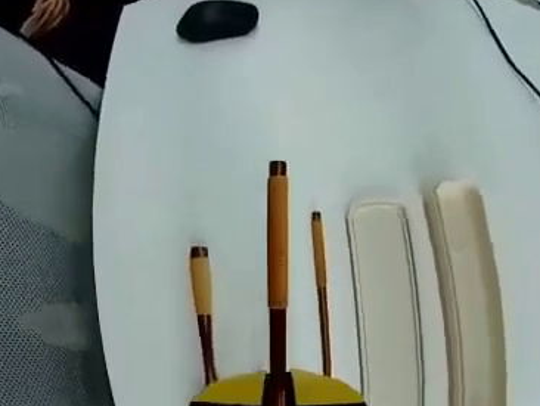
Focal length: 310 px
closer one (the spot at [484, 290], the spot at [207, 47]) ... The spot at [484, 290].
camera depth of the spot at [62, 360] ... 21.8 cm.
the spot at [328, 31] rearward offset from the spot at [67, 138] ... 5.0 cm.
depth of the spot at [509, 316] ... 22.2 cm.
